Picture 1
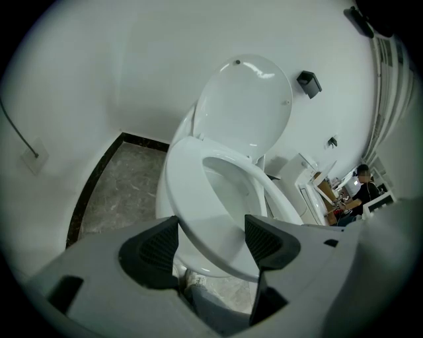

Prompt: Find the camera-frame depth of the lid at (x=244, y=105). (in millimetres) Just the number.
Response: 325

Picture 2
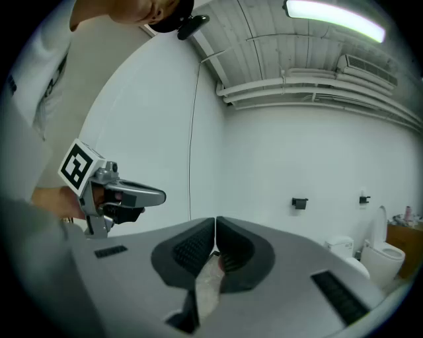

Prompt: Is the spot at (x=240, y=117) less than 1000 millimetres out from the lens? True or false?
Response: false

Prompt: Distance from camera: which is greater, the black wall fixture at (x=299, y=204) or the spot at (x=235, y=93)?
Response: spot at (x=235, y=93)

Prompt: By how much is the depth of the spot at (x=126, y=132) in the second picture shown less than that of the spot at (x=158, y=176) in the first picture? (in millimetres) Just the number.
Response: 243

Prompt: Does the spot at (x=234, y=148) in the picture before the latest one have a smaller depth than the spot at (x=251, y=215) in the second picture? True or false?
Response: true

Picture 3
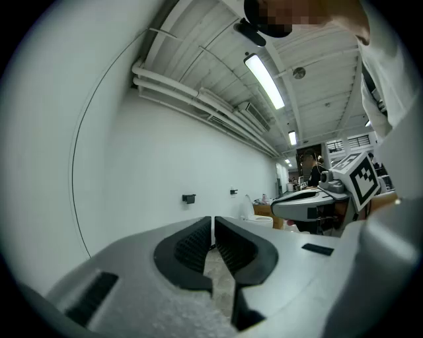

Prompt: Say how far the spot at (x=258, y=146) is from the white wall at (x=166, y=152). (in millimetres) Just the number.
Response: 3101

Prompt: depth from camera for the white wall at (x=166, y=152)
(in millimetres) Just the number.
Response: 1306

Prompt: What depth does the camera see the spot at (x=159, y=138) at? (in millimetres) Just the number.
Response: 1260

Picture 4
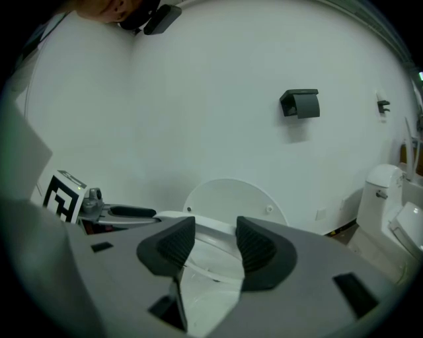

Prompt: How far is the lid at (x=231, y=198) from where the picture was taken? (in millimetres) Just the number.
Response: 263

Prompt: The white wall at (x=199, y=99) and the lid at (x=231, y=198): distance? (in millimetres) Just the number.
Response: 523

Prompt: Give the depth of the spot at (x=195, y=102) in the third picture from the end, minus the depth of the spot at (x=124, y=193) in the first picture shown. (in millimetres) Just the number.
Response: 434

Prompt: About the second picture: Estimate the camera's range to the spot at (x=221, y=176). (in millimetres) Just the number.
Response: 1499

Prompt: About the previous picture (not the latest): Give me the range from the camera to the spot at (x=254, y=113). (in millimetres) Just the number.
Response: 1775

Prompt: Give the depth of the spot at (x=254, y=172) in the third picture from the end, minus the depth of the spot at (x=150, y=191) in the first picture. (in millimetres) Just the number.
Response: 737

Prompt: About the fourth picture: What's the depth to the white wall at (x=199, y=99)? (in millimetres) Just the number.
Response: 480

